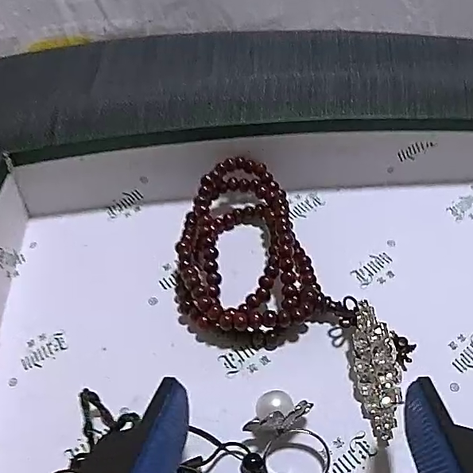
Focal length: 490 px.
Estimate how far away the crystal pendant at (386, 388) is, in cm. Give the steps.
True span ≈ 3.8 cm
Edges: (379, 319), (392, 436)
Span in pixels = sqrt((392 - 379)^2 + (436 - 319)^2) = 118 px
Depth = focal length * true span / span in pixels = 490 * 3.8 / 118 = 15.8 cm
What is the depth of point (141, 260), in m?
0.183
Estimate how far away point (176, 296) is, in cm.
17.3
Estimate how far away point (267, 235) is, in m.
0.194
